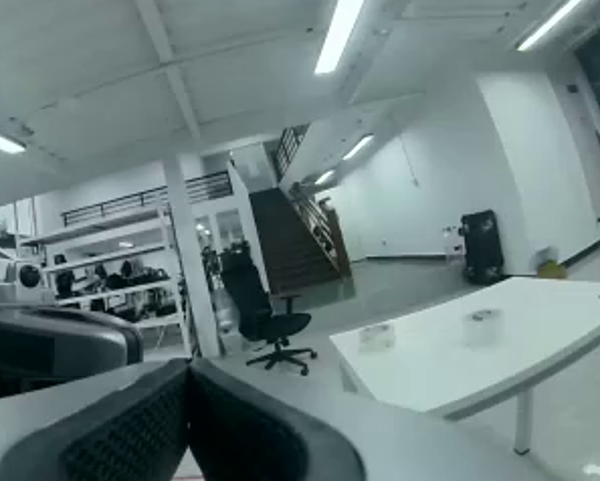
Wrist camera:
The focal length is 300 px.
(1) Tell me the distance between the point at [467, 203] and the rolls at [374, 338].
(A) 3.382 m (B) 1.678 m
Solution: A
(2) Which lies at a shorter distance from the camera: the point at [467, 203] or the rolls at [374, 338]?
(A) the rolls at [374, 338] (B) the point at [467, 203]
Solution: A
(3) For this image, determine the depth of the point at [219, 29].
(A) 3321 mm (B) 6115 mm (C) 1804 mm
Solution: C
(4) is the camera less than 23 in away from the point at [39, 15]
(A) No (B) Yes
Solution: A
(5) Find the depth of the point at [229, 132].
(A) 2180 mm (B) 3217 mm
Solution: B
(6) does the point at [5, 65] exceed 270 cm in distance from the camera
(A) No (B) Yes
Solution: A
